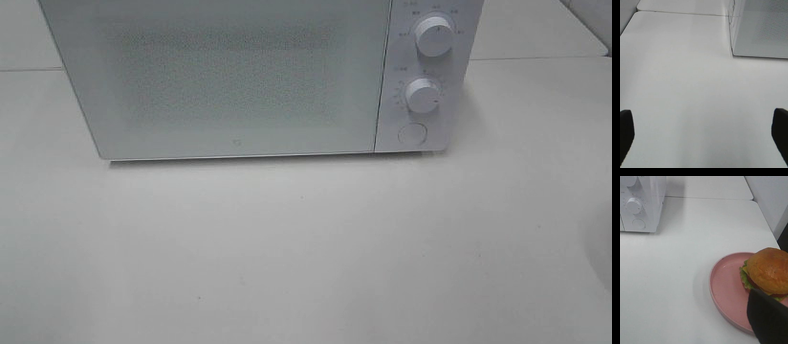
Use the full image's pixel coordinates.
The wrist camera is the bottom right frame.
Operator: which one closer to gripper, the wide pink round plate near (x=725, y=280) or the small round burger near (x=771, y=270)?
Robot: The small round burger, it's closer.
